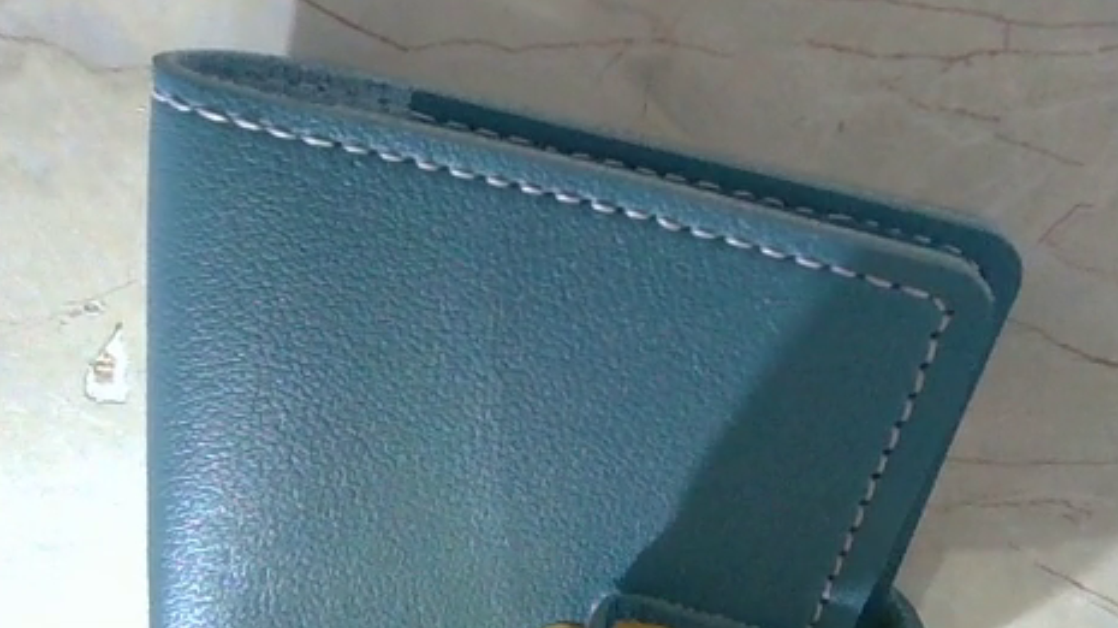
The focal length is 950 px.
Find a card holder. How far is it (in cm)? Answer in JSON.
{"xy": [498, 374], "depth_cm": 8.7}
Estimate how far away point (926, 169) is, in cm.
8.5
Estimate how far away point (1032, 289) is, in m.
0.088
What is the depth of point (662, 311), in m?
0.082
